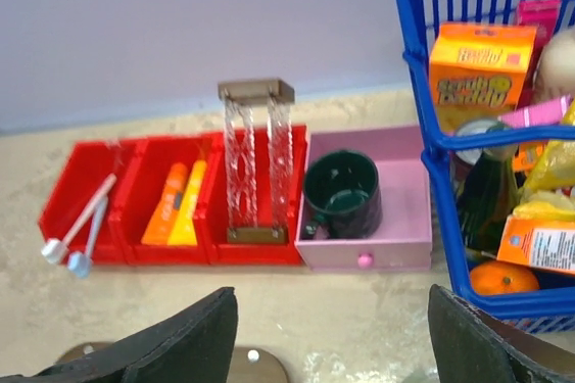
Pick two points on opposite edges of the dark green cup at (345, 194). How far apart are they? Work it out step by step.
Physical size ≈ 9.0 cm
Edge pixels: (304, 194), (380, 194)
Size in pixels = 380 − 304 = 76 px
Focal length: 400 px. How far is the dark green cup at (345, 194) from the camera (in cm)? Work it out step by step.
Distance = focal length × physical size / size in pixels = 400 × 9.0 / 76 = 47.4 cm
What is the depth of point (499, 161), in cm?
33.7
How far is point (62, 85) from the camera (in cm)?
70.7
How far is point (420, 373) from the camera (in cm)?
39.8
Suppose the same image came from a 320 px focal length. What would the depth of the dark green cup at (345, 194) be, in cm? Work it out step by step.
Distance = focal length × physical size / size in pixels = 320 × 9.0 / 76 = 37.9 cm
